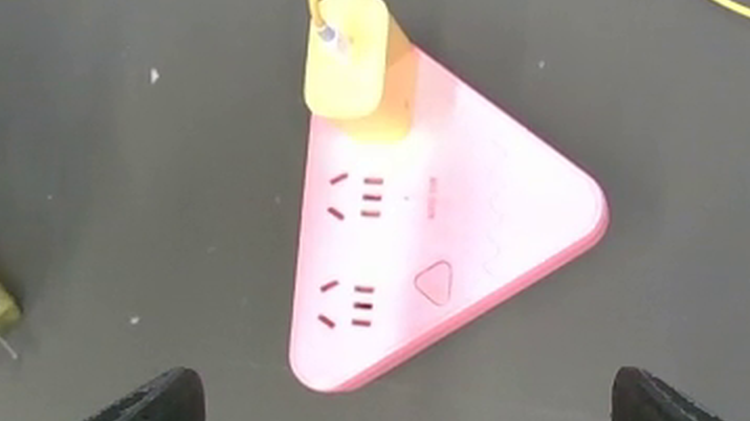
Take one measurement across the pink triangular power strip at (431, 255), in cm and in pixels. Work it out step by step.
Actual size ≈ 7.9 cm
Edge pixels: (364, 144), (470, 319)
Size in pixels = √((470 − 364)² + (319 − 144)²) = 205 px
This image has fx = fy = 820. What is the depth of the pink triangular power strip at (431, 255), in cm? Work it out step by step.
Depth = focal length × actual size / size in pixels = 820 × 7.9 / 205 = 31.6 cm
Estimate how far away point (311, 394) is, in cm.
34.5
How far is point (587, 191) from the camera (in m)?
0.296
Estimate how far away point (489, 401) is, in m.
0.342
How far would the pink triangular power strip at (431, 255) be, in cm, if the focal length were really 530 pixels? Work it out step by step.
Depth = focal length × actual size / size in pixels = 530 × 7.9 / 205 = 20.4 cm
